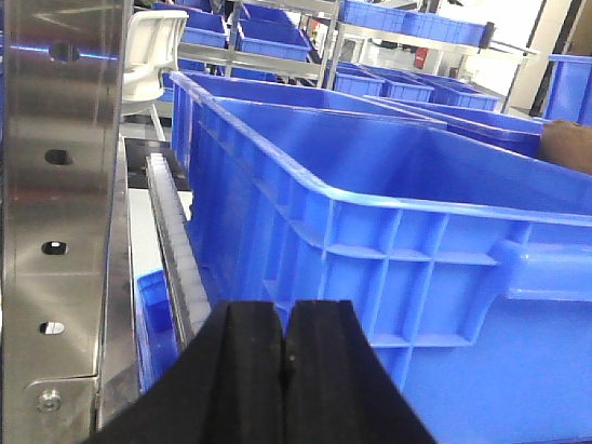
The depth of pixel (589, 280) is 308 mm.
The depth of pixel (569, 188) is 508 mm.
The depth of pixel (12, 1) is 193 mm.
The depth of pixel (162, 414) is 77 mm.
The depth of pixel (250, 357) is 96 mm.
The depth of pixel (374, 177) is 755 mm.
